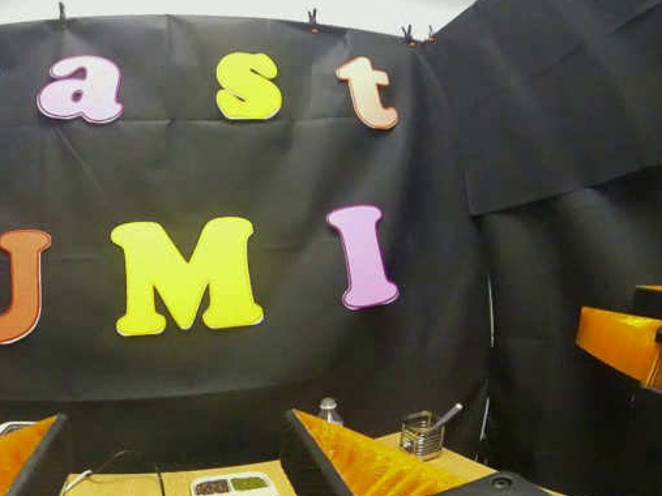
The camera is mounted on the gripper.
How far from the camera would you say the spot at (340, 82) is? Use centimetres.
114.2 centimetres
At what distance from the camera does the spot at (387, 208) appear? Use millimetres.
1104 millimetres
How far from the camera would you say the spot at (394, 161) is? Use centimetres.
113.9 centimetres
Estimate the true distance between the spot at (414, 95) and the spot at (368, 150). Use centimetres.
28.2 centimetres
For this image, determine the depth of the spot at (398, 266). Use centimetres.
110.1 centimetres
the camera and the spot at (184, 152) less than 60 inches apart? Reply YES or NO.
YES
